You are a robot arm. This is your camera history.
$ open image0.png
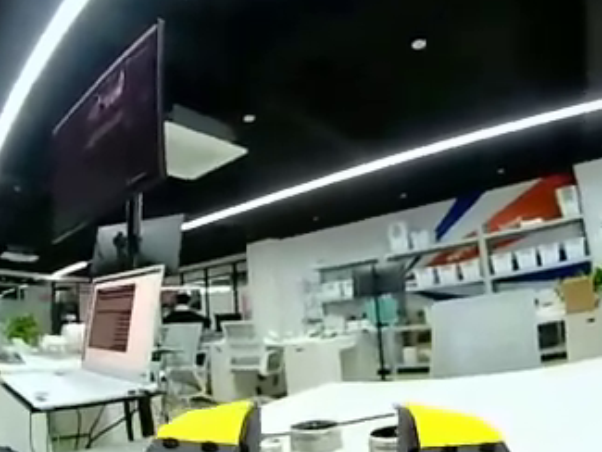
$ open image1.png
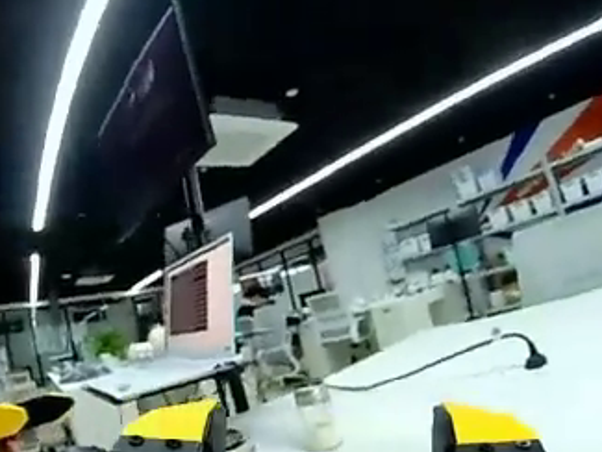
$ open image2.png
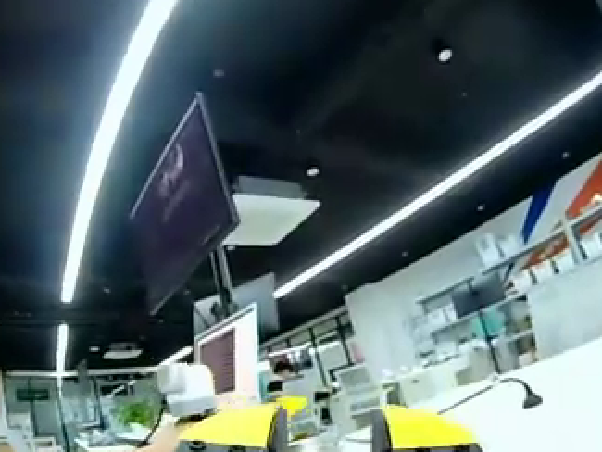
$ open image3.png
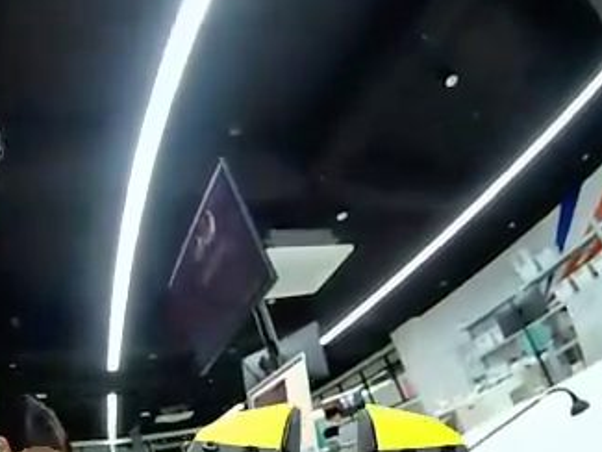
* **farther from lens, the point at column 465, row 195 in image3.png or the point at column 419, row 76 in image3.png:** The point at column 465, row 195 in image3.png.
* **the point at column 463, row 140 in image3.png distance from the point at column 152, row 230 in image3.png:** 2.97 m.
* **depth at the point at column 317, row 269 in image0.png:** 5.69 m.
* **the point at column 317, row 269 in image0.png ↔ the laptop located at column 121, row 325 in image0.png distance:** 4.95 m.
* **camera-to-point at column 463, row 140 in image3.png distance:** 3.42 m.
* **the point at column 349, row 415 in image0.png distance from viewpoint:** 0.82 m.
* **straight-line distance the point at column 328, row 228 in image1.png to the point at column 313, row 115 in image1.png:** 2.08 m.
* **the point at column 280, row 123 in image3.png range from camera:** 2.79 m.
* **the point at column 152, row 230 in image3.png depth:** 3.27 m.
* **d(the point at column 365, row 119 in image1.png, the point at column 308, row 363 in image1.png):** 2.82 m.
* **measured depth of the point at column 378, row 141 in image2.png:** 3.59 m.
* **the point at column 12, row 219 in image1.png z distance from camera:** 4.20 m.
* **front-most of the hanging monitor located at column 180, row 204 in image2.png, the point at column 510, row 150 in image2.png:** The hanging monitor located at column 180, row 204 in image2.png.
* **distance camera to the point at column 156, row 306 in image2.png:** 1.11 m.
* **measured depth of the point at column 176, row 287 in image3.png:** 1.27 m.
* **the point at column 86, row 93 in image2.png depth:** 2.34 m.
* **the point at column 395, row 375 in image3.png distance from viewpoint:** 5.03 m.
